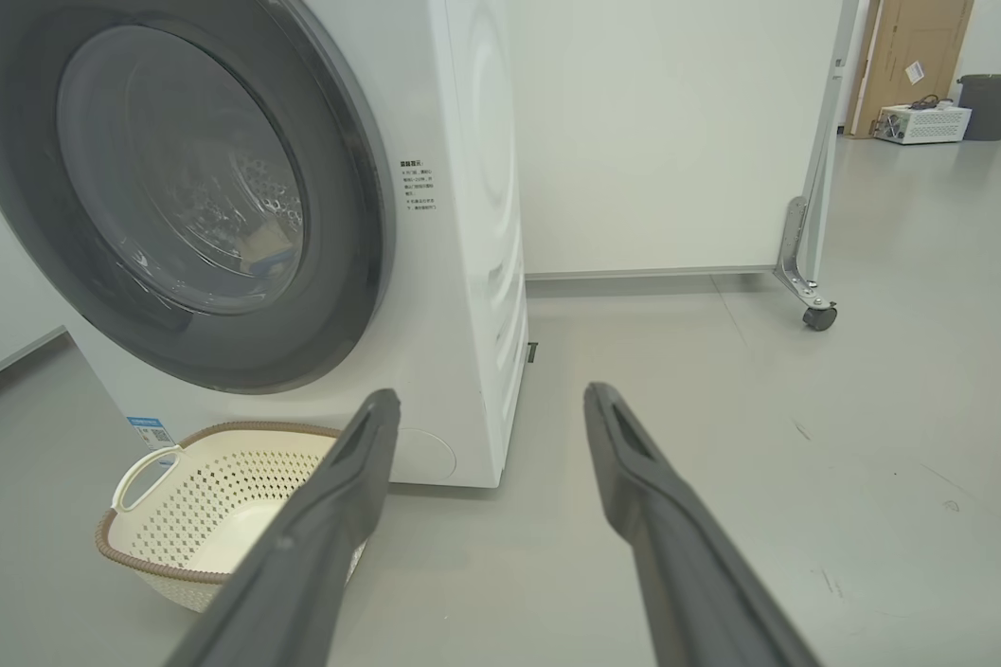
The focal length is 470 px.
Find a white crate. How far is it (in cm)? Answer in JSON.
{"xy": [920, 123], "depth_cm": 230.6}
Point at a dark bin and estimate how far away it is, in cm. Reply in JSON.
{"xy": [993, 93], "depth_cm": 230.3}
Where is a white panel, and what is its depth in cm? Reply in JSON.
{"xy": [666, 142], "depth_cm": 99.3}
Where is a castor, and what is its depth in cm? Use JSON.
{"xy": [819, 315], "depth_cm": 96.4}
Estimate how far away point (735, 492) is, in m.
0.651
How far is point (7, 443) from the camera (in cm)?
93.6
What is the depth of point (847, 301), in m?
1.061
